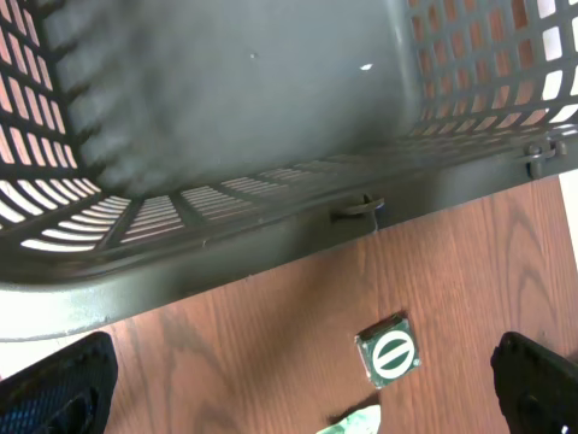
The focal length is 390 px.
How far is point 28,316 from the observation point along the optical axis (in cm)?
12.7

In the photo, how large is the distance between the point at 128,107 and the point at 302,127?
0.555ft

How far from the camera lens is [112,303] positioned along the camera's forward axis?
0.441ft

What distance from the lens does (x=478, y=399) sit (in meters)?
0.537

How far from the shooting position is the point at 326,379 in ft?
1.515

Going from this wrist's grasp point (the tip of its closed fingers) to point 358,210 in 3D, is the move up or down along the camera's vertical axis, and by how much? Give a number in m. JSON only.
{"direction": "up", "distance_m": 0.037}

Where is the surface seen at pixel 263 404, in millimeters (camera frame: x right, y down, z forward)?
(-29, 211, 438)

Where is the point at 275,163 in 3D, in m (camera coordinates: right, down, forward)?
(-0.014, -0.055, 0.404)

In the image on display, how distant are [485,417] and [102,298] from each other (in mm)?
593

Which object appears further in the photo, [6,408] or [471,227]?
[471,227]

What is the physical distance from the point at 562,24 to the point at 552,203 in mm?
373

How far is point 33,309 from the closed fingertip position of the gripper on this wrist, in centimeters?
9.0

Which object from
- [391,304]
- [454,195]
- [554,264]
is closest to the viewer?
[454,195]

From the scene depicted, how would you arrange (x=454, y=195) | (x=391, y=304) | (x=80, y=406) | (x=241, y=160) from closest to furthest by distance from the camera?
(x=80, y=406), (x=454, y=195), (x=241, y=160), (x=391, y=304)

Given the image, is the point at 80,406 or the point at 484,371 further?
the point at 484,371

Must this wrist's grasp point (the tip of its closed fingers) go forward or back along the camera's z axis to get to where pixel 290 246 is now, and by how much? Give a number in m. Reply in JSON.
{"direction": "forward", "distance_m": 0.059}

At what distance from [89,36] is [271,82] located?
168 millimetres

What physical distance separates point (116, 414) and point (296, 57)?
1.329 feet

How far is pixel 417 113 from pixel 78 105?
34.9 cm

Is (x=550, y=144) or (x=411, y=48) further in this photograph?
(x=411, y=48)

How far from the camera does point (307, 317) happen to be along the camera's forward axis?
1.481ft

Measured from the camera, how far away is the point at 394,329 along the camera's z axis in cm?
45.9

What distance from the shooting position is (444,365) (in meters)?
0.516

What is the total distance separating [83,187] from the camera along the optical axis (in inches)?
13.22

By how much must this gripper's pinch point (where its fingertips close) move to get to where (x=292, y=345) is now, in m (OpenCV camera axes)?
(0.002, 0.113, 0.352)

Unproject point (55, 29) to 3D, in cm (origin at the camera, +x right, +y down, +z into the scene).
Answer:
(-20.1, -16.1, 34.1)

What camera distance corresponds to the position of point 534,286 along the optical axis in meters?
0.565
